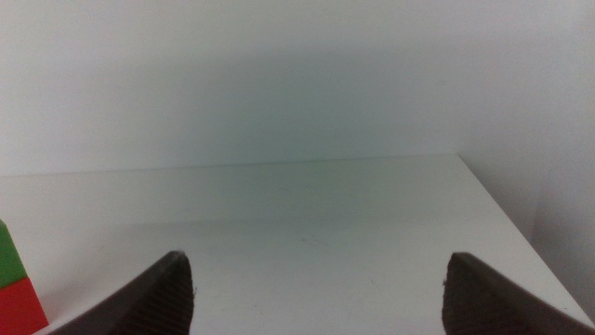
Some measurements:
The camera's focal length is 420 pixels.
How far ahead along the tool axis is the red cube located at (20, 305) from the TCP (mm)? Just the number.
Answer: 188
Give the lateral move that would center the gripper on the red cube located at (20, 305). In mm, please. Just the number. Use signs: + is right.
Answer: -237
